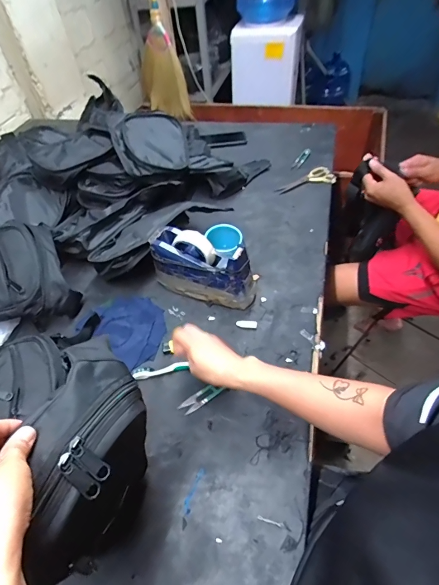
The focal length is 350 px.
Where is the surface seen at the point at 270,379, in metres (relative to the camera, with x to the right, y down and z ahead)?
(0.067, 0.115, 0.456)

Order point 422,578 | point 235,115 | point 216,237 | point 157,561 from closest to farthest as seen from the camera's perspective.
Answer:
point 422,578
point 157,561
point 216,237
point 235,115

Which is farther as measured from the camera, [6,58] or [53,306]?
[6,58]

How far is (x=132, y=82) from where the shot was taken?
205.2cm

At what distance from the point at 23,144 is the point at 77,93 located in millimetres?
803

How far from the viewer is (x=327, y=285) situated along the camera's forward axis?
3.398 feet

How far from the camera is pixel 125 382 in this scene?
351mm

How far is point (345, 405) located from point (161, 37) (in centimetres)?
183.7

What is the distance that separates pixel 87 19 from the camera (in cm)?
164.7

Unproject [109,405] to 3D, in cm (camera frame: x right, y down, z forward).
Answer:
(-10.4, 10.7, 31.9)

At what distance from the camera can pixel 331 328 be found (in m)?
1.648

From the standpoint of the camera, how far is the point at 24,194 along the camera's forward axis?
0.852m

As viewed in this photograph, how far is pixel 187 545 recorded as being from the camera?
1.377ft

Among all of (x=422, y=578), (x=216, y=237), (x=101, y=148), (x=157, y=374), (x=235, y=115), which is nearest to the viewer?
(x=422, y=578)

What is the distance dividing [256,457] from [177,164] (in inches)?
26.81

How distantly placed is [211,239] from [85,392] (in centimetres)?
48.9

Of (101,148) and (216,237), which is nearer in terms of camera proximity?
(216,237)

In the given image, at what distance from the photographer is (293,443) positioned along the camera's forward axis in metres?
0.495

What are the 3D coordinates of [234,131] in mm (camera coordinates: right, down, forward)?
(47, -535, 1178)

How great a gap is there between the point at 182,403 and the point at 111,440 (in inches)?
10.11

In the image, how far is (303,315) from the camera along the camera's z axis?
656 mm

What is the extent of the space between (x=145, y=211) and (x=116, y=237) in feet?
0.340

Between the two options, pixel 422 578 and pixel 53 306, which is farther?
pixel 53 306
